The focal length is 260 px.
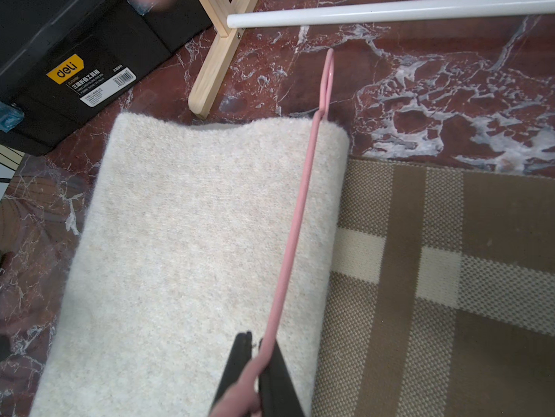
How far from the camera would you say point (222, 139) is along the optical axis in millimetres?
212

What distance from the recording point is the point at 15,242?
0.36 meters

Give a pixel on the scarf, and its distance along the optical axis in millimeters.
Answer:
[187, 252], 193 millimeters

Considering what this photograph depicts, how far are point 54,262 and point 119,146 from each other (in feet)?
0.74

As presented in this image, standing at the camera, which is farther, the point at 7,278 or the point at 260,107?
the point at 7,278

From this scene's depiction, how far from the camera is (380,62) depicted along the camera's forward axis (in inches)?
9.43

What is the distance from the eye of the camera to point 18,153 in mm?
468

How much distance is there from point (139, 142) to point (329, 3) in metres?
0.24

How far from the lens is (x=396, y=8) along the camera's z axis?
222 millimetres

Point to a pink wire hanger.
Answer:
(297, 221)

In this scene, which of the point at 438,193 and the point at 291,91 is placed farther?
the point at 291,91

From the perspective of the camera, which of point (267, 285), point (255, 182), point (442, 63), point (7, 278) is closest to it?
point (267, 285)

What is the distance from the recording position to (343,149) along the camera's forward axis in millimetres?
193

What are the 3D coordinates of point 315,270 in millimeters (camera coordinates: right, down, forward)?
(25, 38, 176)

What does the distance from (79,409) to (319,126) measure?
0.27m

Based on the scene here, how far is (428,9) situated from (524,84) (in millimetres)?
88

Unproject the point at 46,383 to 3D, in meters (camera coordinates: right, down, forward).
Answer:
(-0.186, 0.131, 0.192)

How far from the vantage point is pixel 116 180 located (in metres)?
0.21

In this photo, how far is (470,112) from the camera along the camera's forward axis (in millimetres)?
205
